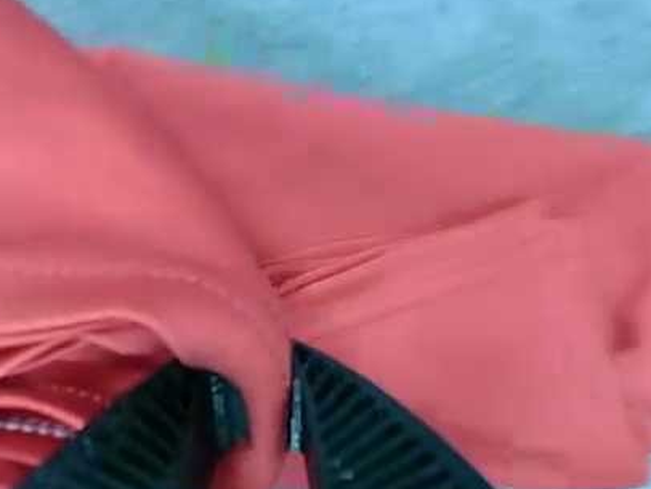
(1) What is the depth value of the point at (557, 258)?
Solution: ~19.7 cm
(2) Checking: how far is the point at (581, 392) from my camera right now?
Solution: ~20.3 cm
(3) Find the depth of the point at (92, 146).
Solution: ~13.9 cm
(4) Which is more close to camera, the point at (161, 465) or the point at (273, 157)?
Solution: the point at (161, 465)
